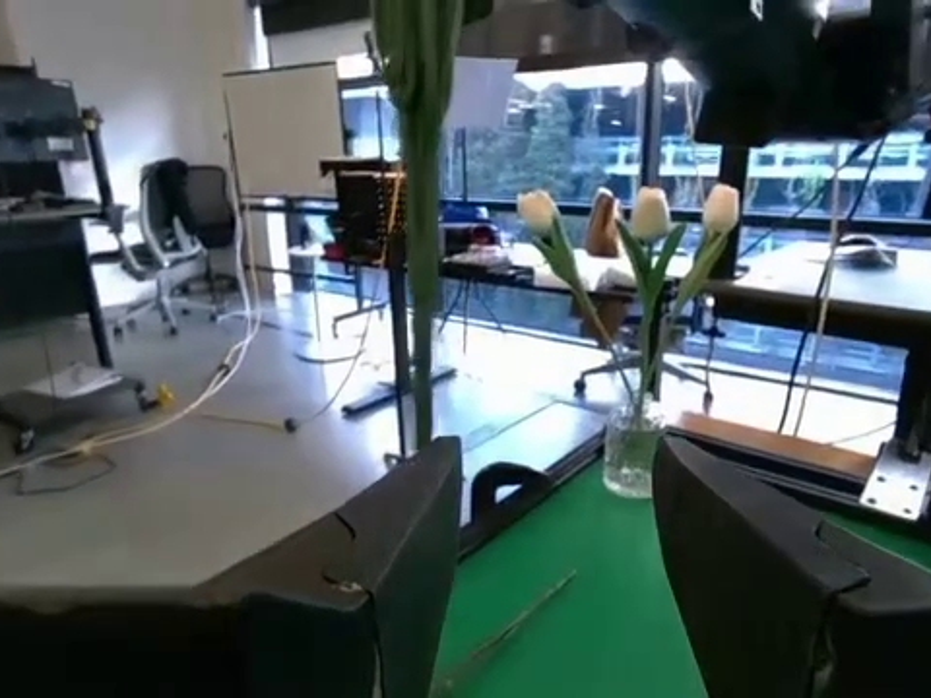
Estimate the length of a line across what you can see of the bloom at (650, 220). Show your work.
True size ≈ 4.4 cm
Endpoints: (650, 187), (650, 241)
Size in the image = 241 - 187 = 54 px
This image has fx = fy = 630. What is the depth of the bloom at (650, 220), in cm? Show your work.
Distance from the camera = focal length × true size / size in the image = 630 × 4.4 / 54 = 51.3 cm
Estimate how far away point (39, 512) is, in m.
2.140
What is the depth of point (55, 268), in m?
3.050
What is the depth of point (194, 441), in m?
2.674
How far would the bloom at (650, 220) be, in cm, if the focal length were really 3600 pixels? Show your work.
Distance from the camera = focal length × true size / size in the image = 3600 × 4.4 / 54 = 293.3 cm
